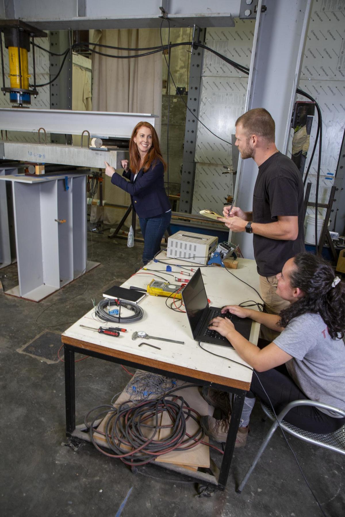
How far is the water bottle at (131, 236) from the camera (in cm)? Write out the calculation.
Opposite edges: (130, 225), (130, 247)
Actual span: about 15.7 cm
Span in the image = 247 - 225 = 22 px
Focal length: about 330 px
Distance = focal length * actual span / span in the image = 330 * 15.7 / 22 = 235.5 cm
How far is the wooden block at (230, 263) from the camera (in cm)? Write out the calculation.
Opposite edges: (223, 262), (238, 264)
Actual span: about 9.4 cm
Span in the image = sqrt((238 - 223)^2 + (264 - 262)^2) = 15 px
Distance = focal length * actual span / span in the image = 330 * 9.4 / 15 = 206.8 cm
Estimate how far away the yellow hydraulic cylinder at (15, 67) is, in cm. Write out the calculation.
Opposite edges: (16, 47), (18, 89)
Actual span: about 31.3 cm
Span in the image = sqrt((18 - 16)^2 + (89 - 47)^2) = 42 px
Distance = focal length * actual span / span in the image = 330 * 31.3 / 42 = 245.9 cm
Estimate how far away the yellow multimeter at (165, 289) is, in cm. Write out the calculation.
Opposite edges: (147, 286), (181, 292)
Actual span: about 16.8 cm
Span in the image = sqrt((181 - 147)^2 + (292 - 286)^2) = 35 px
Distance = focal length * actual span / span in the image = 330 * 16.8 / 35 = 158.4 cm
